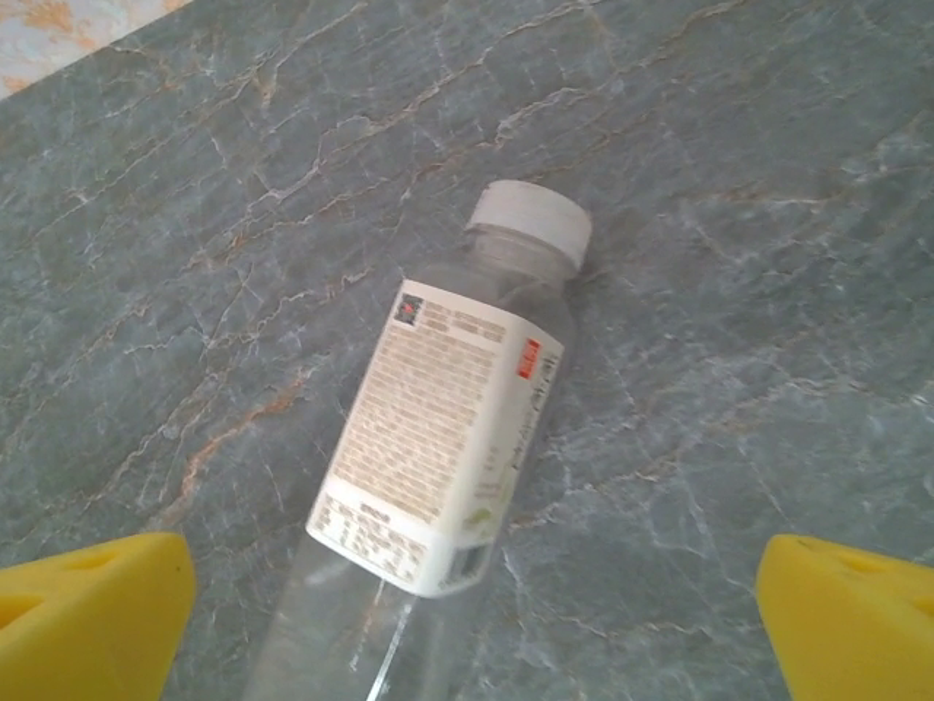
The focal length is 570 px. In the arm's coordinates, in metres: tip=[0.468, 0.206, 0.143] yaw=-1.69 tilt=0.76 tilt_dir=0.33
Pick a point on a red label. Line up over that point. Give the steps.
Red label: pixel (527, 364)
Where the gripper would land: (602, 511)
Gap right in the image ≈ -0.009 m
Gap up in the image ≈ 0.045 m
Image right, in the arm's axes = (cos(yaw), sin(yaw)) = (cos(-1.69), sin(-1.69)) = (-0.119, -0.993)
Image up, in the arm's axes = (-sin(yaw), cos(yaw)) = (0.993, -0.119)
Move = gap right × image right + gap up × image up = -0.009 × (-0.119, -0.993) + 0.045 × (0.993, -0.119) = (0.046, 0.004) m
Goal = tip + move = (0.468, 0.206) + (0.046, 0.004) = (0.514, 0.210) m
Distance to move = √(0.046² + 0.004²) = 0.046 m
Lined up before moving (within 0.02 m)? 0.046 ≥ 0.02, so no
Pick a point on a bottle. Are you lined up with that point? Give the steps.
Bottle: pixel (387, 583)
Where the gripper would land: (602, 511)
Gap right in the image ≈ -0.046 m
Gap up in the image ≈ -0.016 m
Image right, in the arm's axes = (cos(yaw), sin(yaw)) = (cos(-1.69), sin(-1.69)) = (-0.119, -0.993)
Image up, in the arm's axes = (-sin(yaw), cos(yaw)) = (0.993, -0.119)
Move = gap right × image right + gap up × image up = -0.046 × (-0.119, -0.993) + (-0.016) × (0.993, -0.119) = (-0.010, 0.048) m
Goal = tip + move = (0.468, 0.206) + (-0.010, 0.048) = (0.458, 0.254) m
Distance to move = √((-0.010)² + 0.048²) = 0.049 m
Lined up (within 0.02 m)? 0.049 ≥ 0.02, so no
